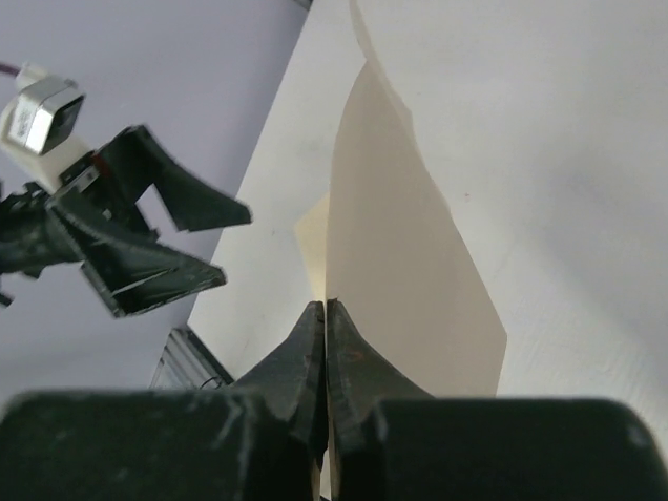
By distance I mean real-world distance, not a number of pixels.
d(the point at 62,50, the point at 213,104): 9.9 in
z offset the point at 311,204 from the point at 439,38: 4.3 in
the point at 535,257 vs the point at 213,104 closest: the point at 535,257
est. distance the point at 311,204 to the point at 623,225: 17.3 in
